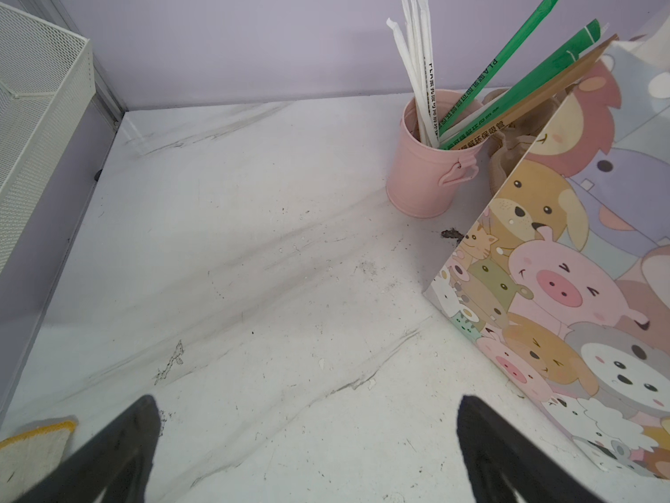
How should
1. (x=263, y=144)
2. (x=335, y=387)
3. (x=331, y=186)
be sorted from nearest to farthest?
(x=335, y=387) < (x=331, y=186) < (x=263, y=144)

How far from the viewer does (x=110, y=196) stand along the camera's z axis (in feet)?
1.392

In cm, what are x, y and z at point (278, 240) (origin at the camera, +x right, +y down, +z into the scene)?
(-7.8, -1.4, 39.6)

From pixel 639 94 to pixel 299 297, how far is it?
30.7cm

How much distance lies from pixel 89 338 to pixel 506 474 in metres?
0.425

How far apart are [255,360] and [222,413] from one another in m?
0.057

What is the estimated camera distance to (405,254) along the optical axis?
1.277ft

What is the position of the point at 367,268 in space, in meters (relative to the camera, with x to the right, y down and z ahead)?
(0.038, 0.020, 0.380)

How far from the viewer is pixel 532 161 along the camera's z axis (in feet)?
0.578

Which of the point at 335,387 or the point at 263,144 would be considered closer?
the point at 335,387

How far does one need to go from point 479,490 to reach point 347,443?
0.238 metres

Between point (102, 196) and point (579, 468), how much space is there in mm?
644

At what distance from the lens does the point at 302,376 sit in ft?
1.060

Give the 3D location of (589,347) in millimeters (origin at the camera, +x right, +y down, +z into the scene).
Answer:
(165, 58, 212)

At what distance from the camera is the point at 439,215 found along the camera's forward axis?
41.6 centimetres

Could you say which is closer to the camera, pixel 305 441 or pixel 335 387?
pixel 305 441

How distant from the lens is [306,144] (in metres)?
0.474

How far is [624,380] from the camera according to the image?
0.207m

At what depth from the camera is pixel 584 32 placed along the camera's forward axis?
9.84 inches

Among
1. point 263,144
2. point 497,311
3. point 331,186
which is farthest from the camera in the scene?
point 263,144

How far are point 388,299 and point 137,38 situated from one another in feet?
1.761

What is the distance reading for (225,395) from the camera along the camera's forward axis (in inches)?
12.29

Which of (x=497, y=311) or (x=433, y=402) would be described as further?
(x=433, y=402)
